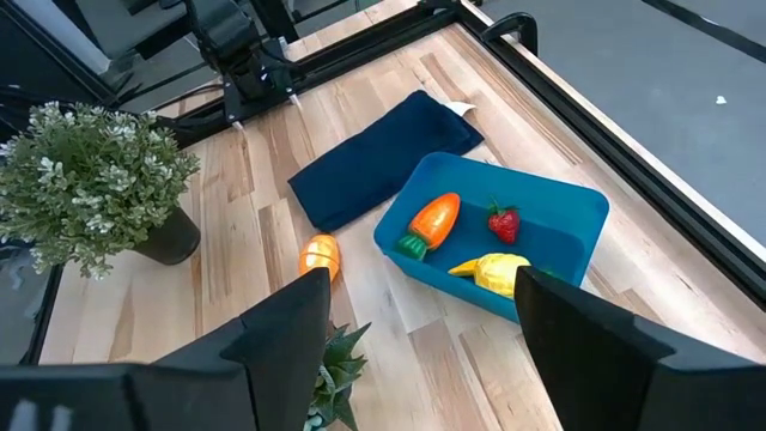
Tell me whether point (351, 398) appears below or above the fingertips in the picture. below
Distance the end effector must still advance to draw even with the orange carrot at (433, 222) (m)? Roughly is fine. 0.28
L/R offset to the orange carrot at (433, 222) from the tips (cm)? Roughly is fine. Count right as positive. 3
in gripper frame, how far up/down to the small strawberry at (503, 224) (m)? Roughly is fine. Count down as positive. 0.09
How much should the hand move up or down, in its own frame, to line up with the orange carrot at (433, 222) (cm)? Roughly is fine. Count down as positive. 9
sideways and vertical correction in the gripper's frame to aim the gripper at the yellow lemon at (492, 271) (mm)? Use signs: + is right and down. 78, 109
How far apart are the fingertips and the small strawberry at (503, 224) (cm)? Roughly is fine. 30
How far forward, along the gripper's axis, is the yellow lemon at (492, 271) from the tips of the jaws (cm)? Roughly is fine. 21
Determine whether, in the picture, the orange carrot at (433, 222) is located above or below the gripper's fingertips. above
